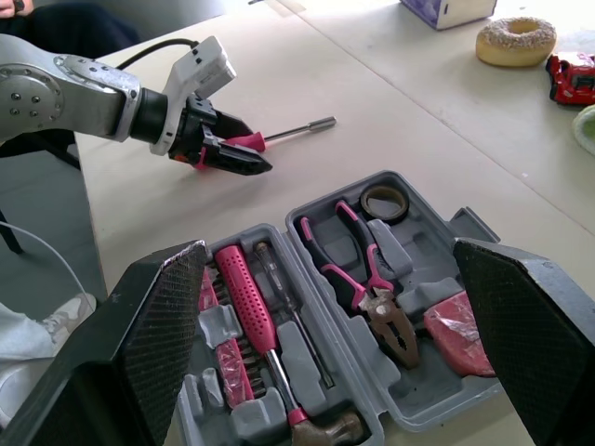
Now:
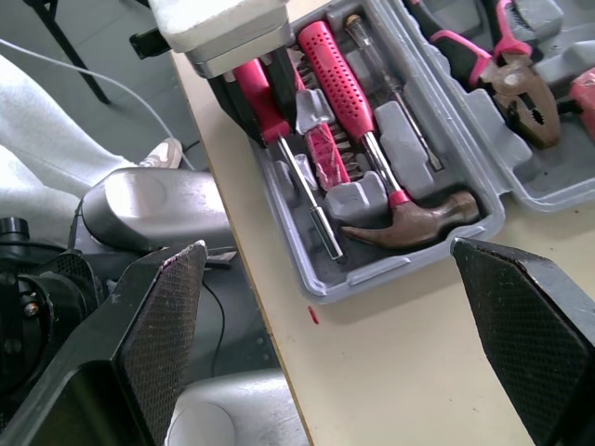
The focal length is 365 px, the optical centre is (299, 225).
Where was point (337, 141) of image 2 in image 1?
[243, 356]
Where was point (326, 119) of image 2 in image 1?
[235, 334]
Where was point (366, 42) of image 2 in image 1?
[271, 266]
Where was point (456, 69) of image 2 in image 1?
[341, 297]
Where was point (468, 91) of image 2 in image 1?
[350, 316]
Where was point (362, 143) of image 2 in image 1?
[265, 359]
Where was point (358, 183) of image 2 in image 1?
[261, 401]
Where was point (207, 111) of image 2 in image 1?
hidden
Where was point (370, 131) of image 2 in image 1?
[273, 348]
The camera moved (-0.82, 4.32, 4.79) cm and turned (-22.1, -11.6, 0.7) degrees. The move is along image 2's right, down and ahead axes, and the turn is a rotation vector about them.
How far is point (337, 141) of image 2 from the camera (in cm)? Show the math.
Match in image 1: (243, 356)
Lens distortion: small
Without the rotation = (243, 356) rotated by (22.1, 11.6, -0.7) degrees = (320, 209)
Shift in y = 209 - 141 = 68 px
Pixels from centre = 209 - 225 = -16 px
Depth = (focal length * move down - pixels from centre * move ahead) / shift = (365 * 4.32 - (-16) * 4.79) / 68 = (1576.8 - (-76.64)) / 68 = 1653.44 / 68 = 24.3 cm
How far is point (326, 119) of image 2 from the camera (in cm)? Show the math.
Match in image 1: (235, 334)
Lens distortion: small
Without the rotation = (235, 334) rotated by (22.1, 11.6, -0.7) degrees = (312, 189)
Shift in y = 189 - 119 = 70 px
Pixels from centre = 189 - 225 = -36 px
Depth = (focal length * move down - pixels from centre * move ahead) / shift = (365 * 4.32 - (-36) * 4.79) / 70 = (1576.8 - (-172.44)) / 70 = 1749.24 / 70 = 25.0 cm
